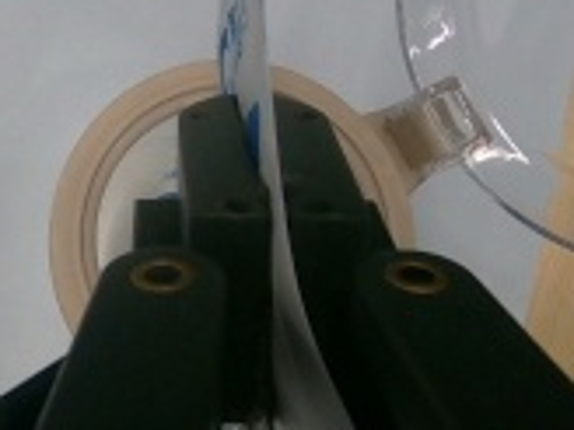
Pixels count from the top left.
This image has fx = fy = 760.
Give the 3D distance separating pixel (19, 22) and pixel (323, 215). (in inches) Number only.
7.5
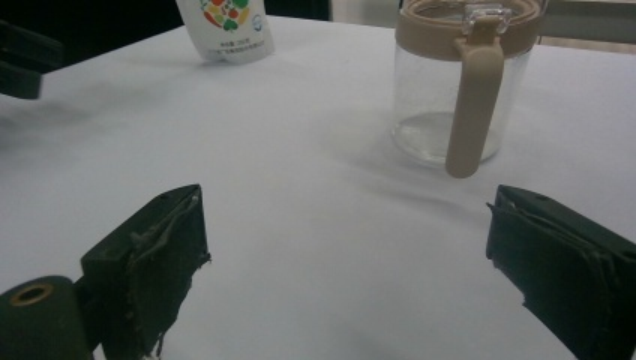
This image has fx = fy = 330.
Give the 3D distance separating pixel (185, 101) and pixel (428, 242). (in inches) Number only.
10.9
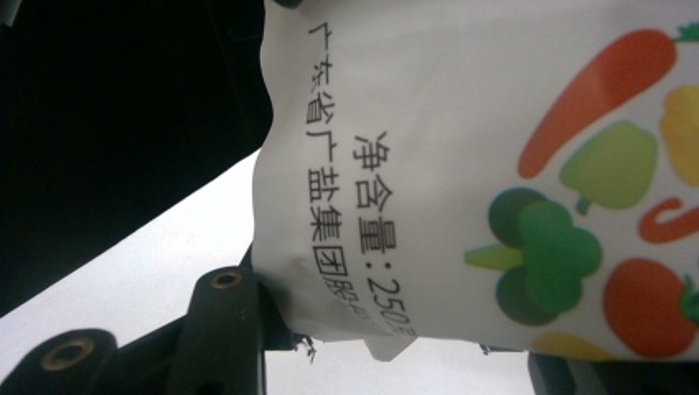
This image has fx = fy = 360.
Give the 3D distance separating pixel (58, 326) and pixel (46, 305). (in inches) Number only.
1.7
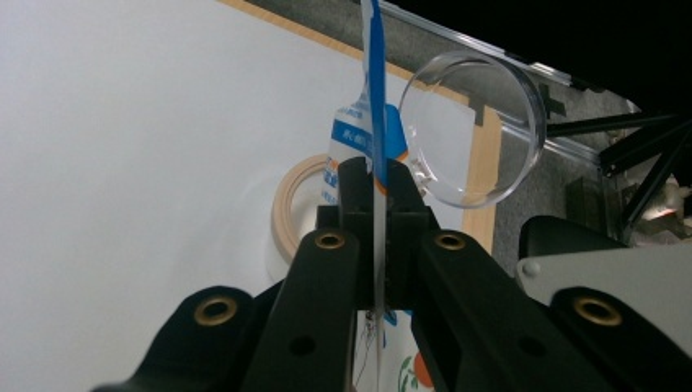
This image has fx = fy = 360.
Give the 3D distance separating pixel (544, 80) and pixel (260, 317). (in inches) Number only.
69.5
